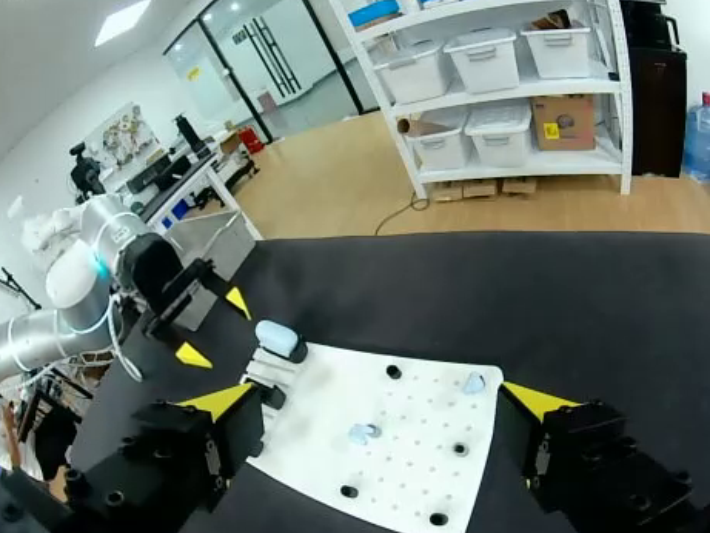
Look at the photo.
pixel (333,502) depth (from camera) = 0.23 metres
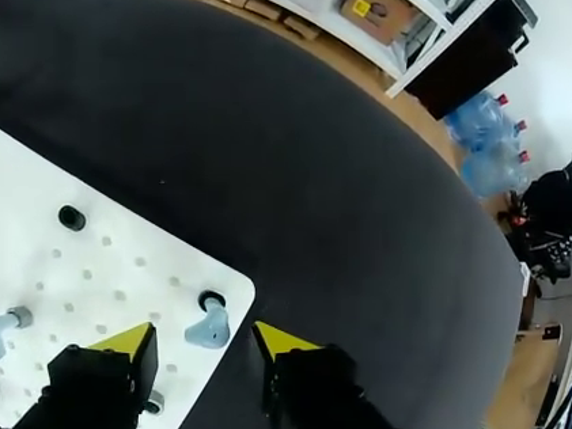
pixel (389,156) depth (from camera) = 0.21 metres
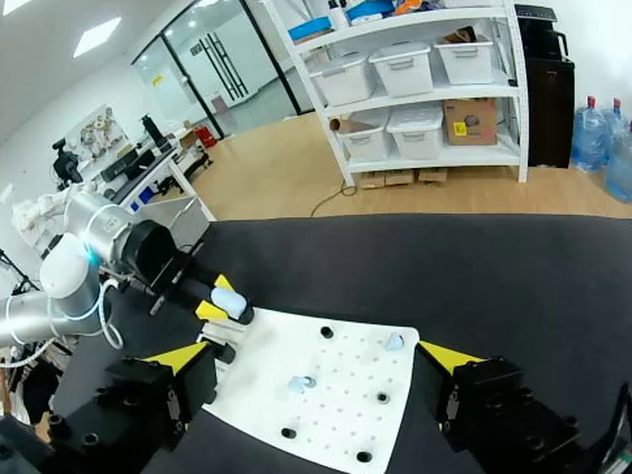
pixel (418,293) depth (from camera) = 0.29 metres
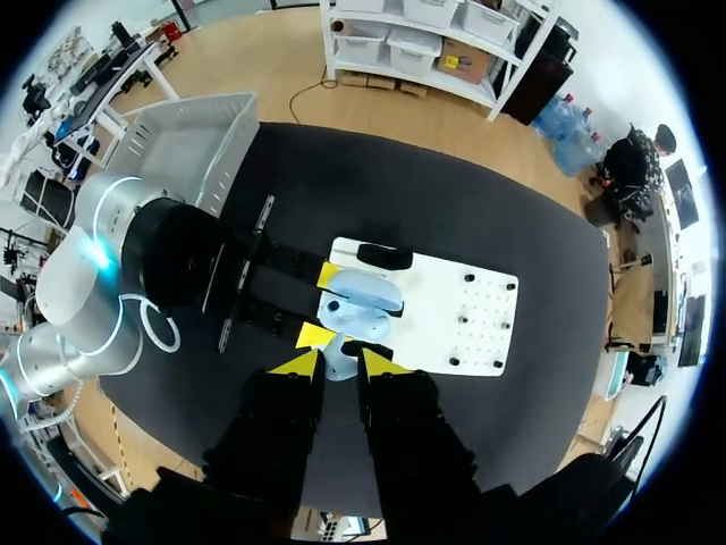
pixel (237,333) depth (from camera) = 0.31 metres
